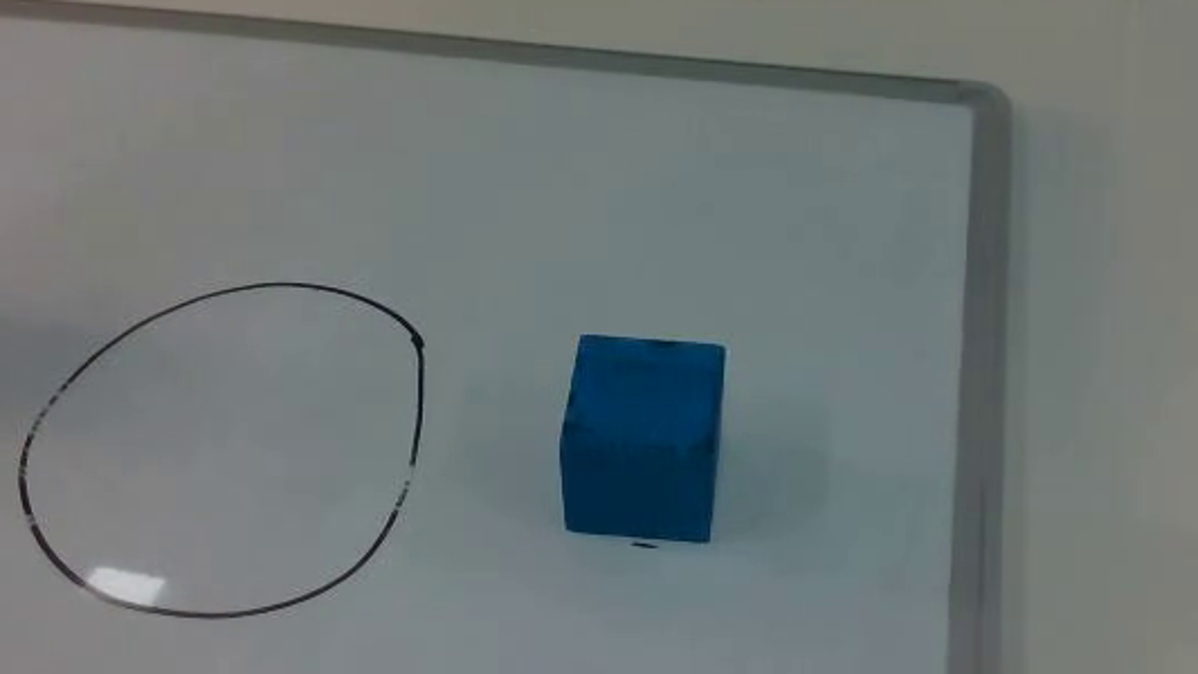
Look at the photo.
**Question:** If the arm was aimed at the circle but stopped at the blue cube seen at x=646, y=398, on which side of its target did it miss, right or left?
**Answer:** Right.

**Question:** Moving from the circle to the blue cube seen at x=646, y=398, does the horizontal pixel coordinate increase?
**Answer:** Yes.

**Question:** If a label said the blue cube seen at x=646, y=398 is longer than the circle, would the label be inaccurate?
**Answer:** Yes.

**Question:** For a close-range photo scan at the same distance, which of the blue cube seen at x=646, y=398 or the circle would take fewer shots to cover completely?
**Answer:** The blue cube.

